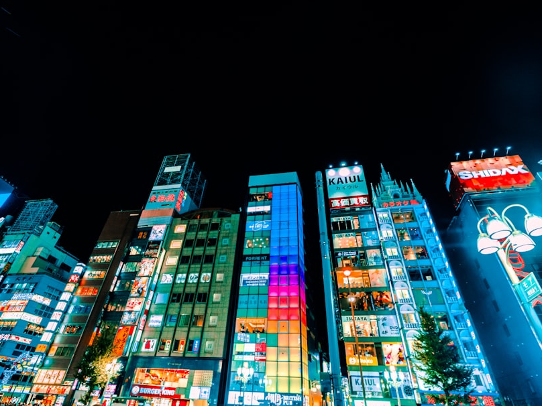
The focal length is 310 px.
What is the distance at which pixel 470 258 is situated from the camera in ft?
218

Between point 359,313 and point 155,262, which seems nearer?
point 359,313

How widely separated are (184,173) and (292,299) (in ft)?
143

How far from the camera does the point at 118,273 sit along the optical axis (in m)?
61.1

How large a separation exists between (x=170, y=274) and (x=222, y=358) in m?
18.6

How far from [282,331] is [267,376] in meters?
6.20

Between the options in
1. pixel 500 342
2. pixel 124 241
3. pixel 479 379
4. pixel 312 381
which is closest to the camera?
pixel 479 379

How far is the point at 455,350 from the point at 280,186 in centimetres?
3949

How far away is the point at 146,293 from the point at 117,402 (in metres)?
15.9

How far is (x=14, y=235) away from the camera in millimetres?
76236

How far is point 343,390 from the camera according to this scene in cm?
4749

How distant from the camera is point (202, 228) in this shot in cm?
6220

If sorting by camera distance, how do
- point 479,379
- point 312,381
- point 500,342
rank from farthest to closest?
point 500,342
point 312,381
point 479,379

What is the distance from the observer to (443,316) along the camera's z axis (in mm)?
43727

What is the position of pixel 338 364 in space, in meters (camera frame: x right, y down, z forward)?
(8.21, 19.86, 37.69)

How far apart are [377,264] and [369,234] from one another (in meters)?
5.87

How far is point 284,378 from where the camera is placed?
135 feet

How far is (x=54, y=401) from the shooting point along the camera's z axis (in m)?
51.3

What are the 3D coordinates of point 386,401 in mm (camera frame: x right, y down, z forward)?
(13874, 23949, 37185)

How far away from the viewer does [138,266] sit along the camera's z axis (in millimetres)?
61618

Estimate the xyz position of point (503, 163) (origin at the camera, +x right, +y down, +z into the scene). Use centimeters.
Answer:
(4832, -826, 6510)

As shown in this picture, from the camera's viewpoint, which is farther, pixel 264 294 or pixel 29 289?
pixel 29 289

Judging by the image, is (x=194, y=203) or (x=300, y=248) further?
(x=194, y=203)
